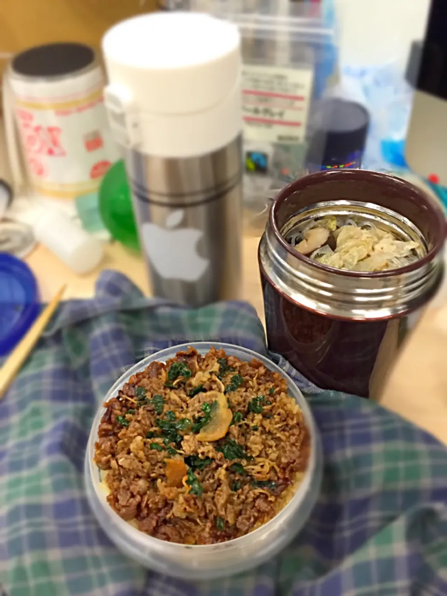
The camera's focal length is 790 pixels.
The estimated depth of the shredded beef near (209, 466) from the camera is 36.1 centimetres.
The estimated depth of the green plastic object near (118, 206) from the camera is 70.4 centimetres.
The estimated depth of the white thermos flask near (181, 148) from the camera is 54.8 centimetres.
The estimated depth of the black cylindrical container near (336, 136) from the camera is 56.3 centimetres.
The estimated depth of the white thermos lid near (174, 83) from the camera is 49.5 centimetres.
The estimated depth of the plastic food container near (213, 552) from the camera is 37.2 centimetres.
